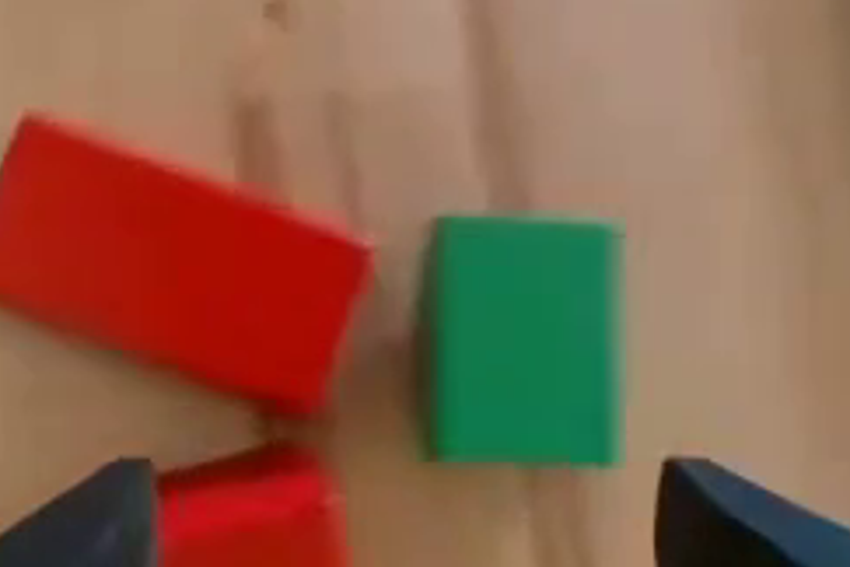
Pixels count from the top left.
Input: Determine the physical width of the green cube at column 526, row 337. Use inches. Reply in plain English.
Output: The estimated width of the green cube at column 526, row 337 is 1.2 in.
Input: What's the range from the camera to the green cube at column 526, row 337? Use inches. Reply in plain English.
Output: From where the picture was taken, the green cube at column 526, row 337 is about 6.9 in away.
